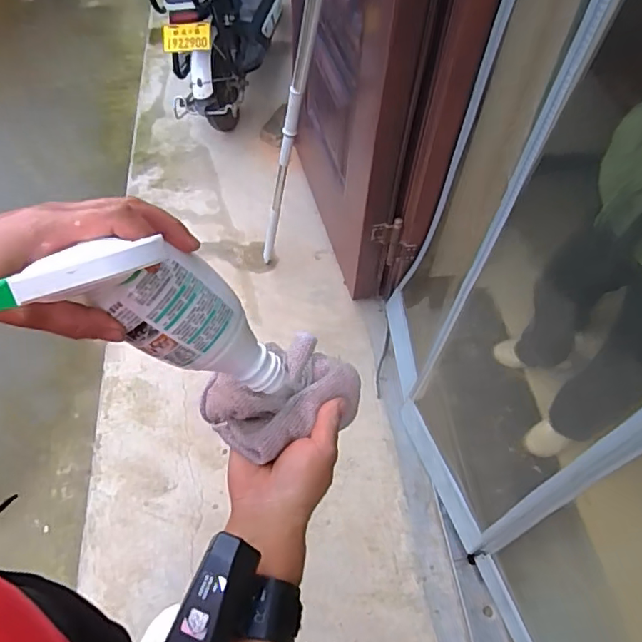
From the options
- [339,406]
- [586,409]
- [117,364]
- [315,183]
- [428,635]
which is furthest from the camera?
[315,183]

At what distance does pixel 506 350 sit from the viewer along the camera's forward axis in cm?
159.6

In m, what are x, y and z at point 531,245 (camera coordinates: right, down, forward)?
(0.676, -0.241, 1.685)

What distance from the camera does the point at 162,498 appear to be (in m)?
1.404

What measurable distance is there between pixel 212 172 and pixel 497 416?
58.45 inches

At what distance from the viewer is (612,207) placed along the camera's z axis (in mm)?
864

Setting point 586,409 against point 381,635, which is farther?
point 586,409

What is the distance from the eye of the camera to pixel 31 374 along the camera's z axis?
163.9 centimetres

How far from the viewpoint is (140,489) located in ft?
4.642

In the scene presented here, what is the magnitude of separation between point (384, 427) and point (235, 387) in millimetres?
1109

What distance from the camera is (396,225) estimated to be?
1.461 metres

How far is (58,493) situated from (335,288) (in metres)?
1.045

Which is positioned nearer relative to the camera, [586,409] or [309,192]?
[586,409]

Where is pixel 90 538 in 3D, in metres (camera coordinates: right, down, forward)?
(-0.584, 0.552, 1.334)

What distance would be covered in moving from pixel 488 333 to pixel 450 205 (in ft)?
1.575

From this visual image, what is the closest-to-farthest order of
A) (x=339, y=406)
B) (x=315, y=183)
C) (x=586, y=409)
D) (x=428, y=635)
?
(x=339, y=406)
(x=428, y=635)
(x=586, y=409)
(x=315, y=183)

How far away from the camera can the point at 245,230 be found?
6.641 ft

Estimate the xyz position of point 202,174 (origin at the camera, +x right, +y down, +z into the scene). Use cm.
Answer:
(-49.7, -61.3, 219.8)

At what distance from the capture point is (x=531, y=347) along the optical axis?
155.0 centimetres

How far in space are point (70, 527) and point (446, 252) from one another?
50.35 inches

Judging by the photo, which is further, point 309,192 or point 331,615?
point 309,192

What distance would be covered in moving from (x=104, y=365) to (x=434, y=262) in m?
1.052

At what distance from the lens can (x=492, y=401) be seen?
1543mm
